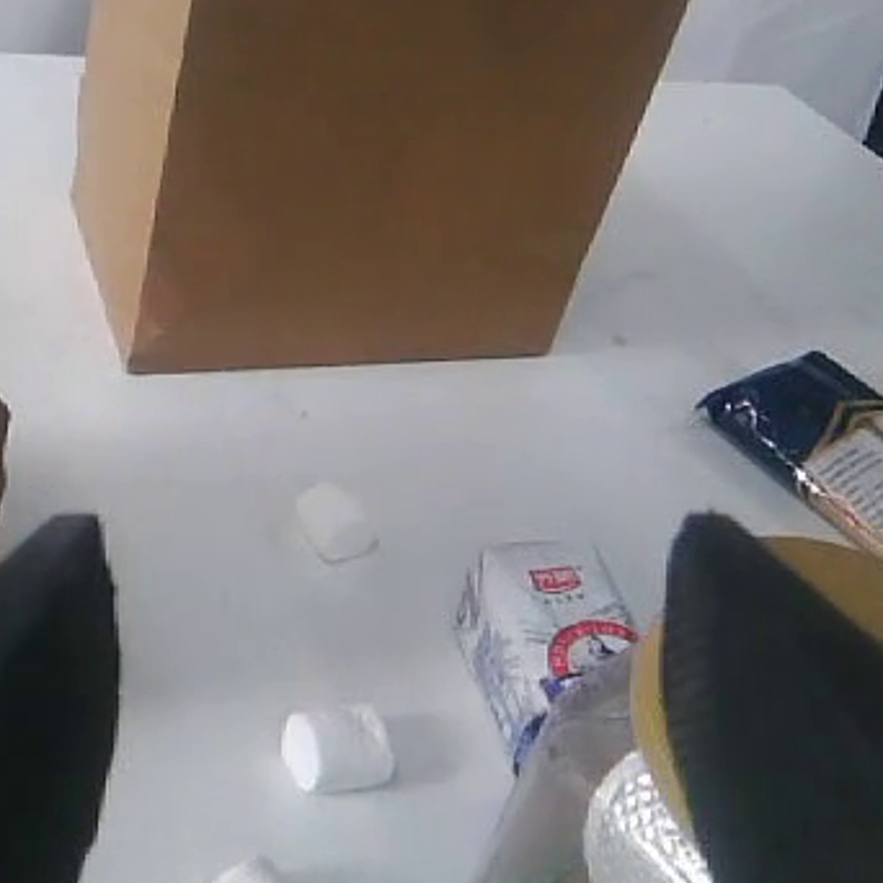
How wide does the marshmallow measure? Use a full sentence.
The marshmallow measures 1.3 inches across.
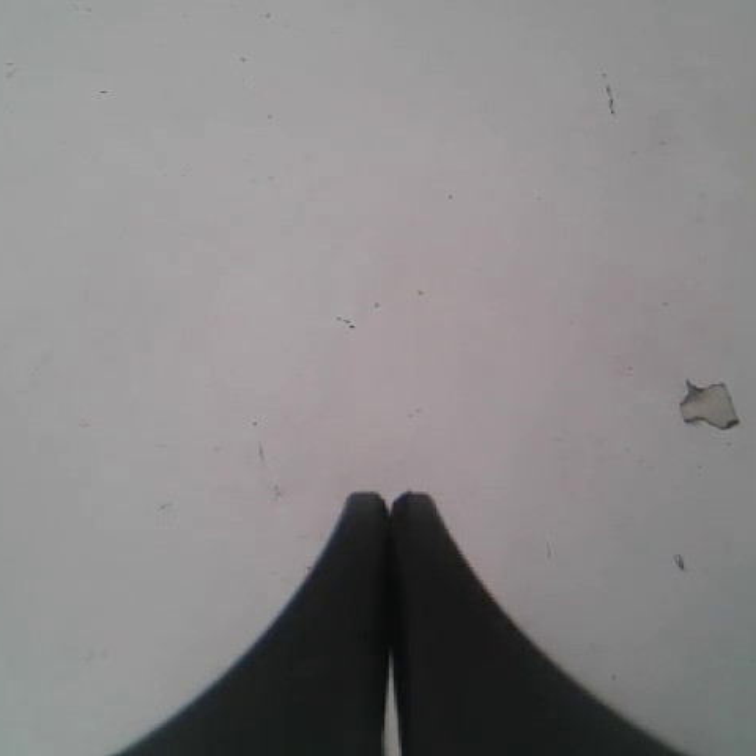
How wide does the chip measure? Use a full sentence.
The chip measures 0.8 inches across.
